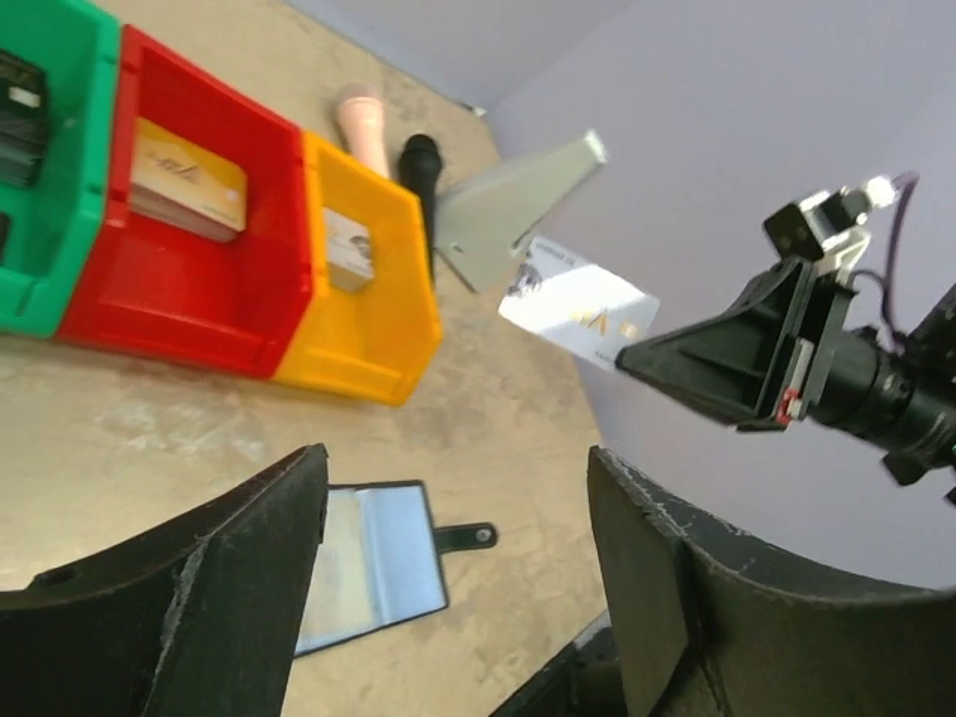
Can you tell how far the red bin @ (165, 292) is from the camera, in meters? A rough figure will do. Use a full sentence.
In camera coordinates, the red bin @ (165, 292) has a depth of 0.37 m.
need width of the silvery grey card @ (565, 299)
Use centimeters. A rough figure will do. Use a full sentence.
The real width of the silvery grey card @ (565, 299) is roughly 5 cm.
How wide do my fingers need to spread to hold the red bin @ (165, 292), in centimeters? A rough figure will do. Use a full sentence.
The true width of the red bin @ (165, 292) is 12 cm.
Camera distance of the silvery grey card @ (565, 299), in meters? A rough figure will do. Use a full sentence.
In camera coordinates, the silvery grey card @ (565, 299) has a depth of 0.34 m.
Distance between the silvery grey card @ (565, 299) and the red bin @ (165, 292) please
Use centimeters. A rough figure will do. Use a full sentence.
From the silvery grey card @ (565, 299) to the red bin @ (165, 292) it is 25 cm.
